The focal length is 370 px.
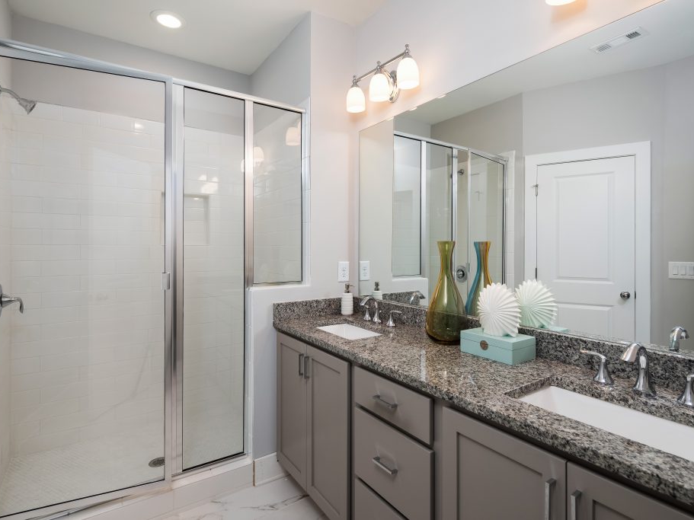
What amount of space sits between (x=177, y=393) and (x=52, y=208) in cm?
102

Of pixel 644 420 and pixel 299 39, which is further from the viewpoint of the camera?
pixel 299 39

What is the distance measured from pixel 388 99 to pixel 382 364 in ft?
4.63

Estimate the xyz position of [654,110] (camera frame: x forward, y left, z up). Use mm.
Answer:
(1091, -917, 447)

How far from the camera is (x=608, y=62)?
1.19 metres

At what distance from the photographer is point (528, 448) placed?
823 mm

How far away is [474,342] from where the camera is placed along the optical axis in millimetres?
1361

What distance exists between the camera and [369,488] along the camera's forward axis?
1.34m

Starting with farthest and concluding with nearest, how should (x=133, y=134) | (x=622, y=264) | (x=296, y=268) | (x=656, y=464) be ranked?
(x=296, y=268), (x=133, y=134), (x=622, y=264), (x=656, y=464)

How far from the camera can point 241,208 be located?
202 cm

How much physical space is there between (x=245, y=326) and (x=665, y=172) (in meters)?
1.87

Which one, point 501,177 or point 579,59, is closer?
point 579,59

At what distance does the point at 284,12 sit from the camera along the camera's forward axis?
7.00ft

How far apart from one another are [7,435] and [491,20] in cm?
266

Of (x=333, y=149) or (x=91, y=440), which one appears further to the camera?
(x=333, y=149)

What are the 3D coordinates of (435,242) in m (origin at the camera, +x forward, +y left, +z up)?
(1.84, -0.44, 0.09)

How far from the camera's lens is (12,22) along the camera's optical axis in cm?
215

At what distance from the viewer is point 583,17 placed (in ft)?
4.00

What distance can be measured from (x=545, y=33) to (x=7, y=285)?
233 centimetres

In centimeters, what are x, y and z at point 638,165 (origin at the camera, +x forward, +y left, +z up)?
(112, -89, 29)

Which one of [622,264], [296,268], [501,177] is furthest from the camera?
[296,268]

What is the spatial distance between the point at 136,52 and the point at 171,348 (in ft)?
6.53

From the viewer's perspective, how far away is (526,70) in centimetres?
140
